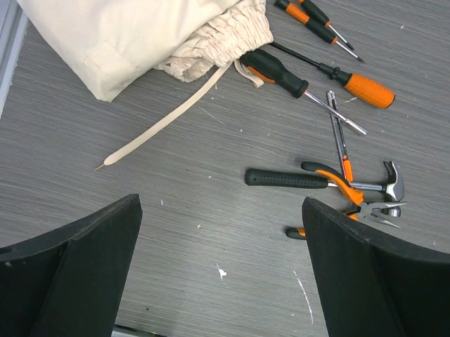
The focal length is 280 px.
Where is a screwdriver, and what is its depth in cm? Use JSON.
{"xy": [264, 66], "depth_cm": 33.2}
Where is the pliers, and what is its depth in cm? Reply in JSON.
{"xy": [369, 210], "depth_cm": 36.0}
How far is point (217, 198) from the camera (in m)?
0.359
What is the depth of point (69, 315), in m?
0.081
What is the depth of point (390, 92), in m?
0.352
